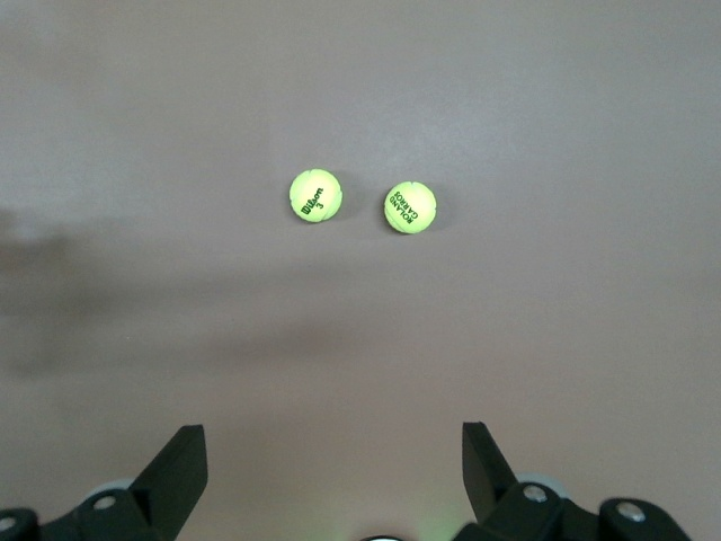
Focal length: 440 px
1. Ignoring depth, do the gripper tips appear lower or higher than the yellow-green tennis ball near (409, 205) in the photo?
Lower.
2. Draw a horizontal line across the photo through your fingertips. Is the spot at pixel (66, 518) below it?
Yes.
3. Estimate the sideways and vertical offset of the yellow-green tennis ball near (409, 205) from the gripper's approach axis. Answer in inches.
Right 2.9 inches, then up 3.9 inches.
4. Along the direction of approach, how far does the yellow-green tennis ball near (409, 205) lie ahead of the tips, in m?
0.402 metres.
